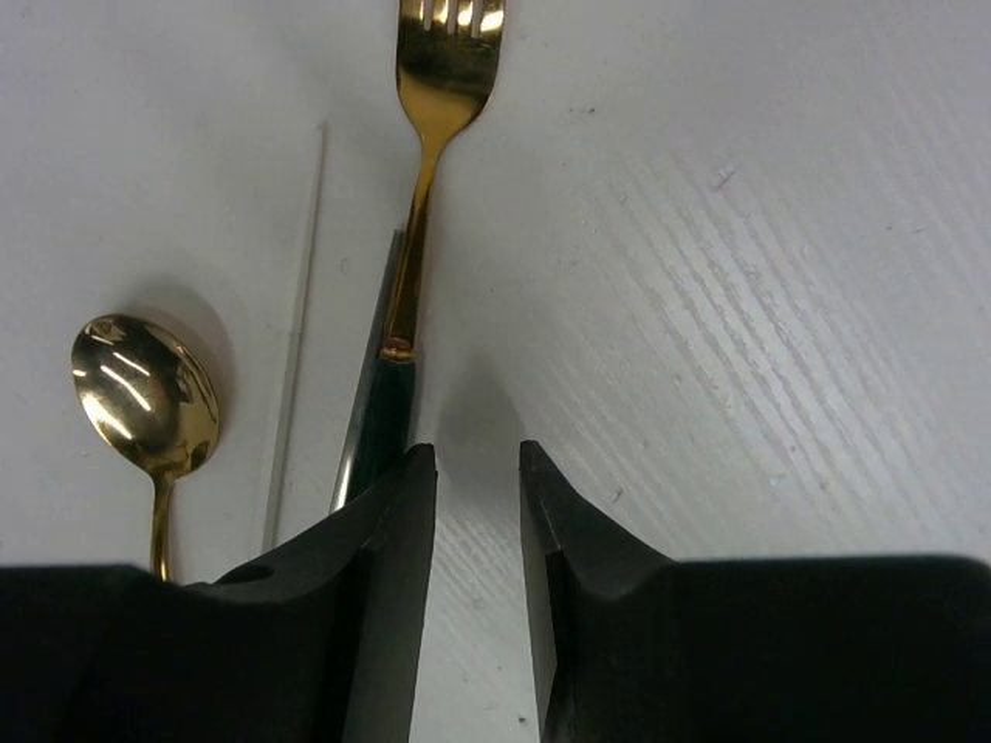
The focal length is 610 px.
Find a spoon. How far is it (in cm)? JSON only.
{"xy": [146, 393], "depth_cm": 15.2}
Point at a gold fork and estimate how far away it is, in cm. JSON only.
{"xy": [449, 37], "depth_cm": 13.7}
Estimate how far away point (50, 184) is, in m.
0.16
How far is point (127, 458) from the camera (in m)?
0.16
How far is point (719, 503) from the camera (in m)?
0.15
